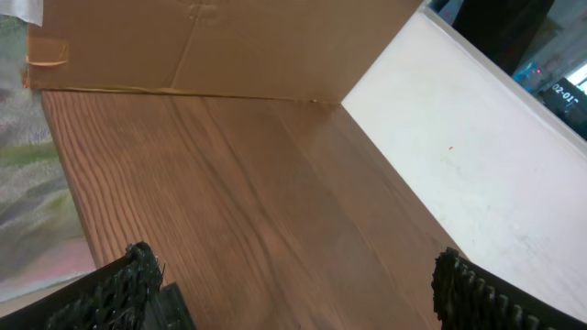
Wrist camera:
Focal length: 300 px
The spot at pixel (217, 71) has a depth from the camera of 0.61 m.
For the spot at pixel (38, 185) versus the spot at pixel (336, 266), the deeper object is the spot at pixel (336, 266).
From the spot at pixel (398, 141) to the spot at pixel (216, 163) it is 0.58 m.
